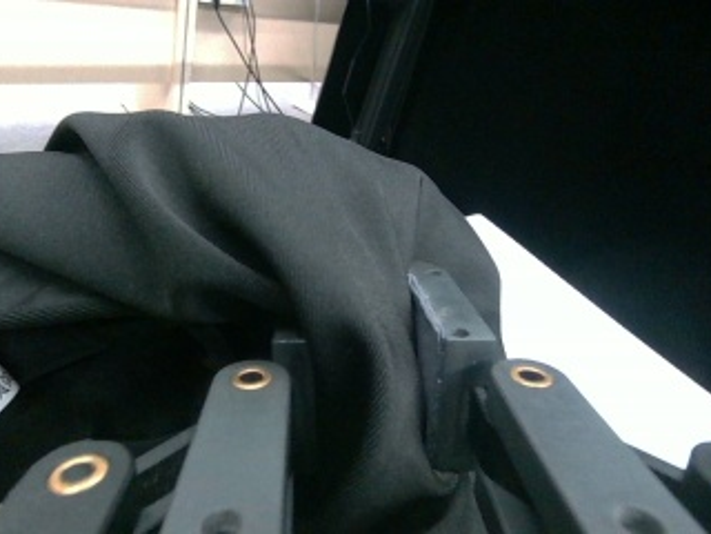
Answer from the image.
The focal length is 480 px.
Estimate depth: the spot at 525,127. (Unit: millimetres)
Answer:
around 1260 mm
Point to the cloth.
Answer:
218,212
Now find how far the spot at 178,34 is from the spot at 705,65. (Unit: millimetres)
Answer:
around 1406 mm
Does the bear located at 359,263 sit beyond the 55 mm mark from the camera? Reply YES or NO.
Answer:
not in this picture
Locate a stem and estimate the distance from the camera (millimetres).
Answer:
not in the image
